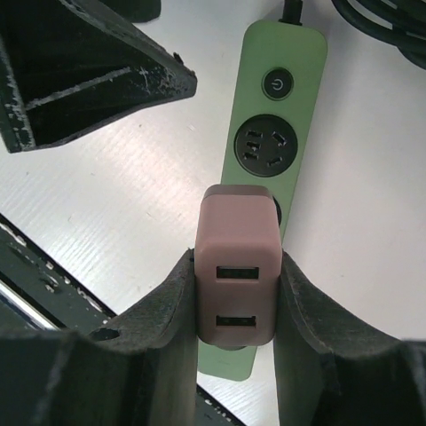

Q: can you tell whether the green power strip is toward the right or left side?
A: right
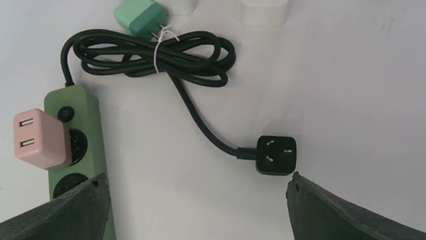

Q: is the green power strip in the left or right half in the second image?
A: left
